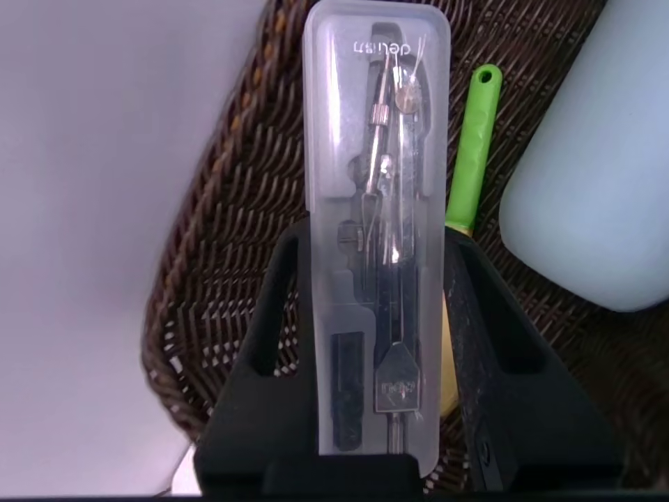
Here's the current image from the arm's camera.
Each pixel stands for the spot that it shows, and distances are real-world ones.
The direct distance between pixel (631, 243) and pixel (521, 255) works out to 1.3 inches.
Along the camera's viewing axis, pixel (619, 393) is 5.8 inches out.
From where the picture was taken, pixel (521, 255) is about 6.1 inches away.
Of pixel (207, 57) and pixel (631, 243), the more distant from the viewpoint is pixel (207, 57).
Straight-line distance, pixel (140, 417) to pixel (582, 20): 13.1 inches.
Of pixel (140, 417) and pixel (433, 393), nearest the camera position is pixel (433, 393).
As the crow flies, pixel (619, 393) to pixel (433, 393) is 3.0 inches.
